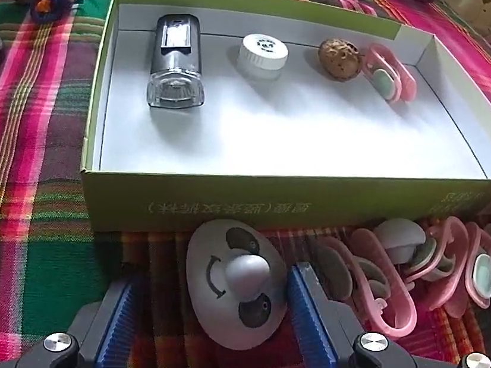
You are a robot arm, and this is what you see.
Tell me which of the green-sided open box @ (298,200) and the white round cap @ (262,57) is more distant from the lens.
the white round cap
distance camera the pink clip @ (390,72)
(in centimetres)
21.5 cm
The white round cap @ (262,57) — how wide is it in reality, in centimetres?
2.7 cm
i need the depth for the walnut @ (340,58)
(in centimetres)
20.5 cm
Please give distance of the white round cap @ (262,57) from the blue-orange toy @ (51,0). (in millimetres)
147 mm
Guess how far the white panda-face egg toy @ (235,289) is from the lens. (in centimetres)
10.8 cm
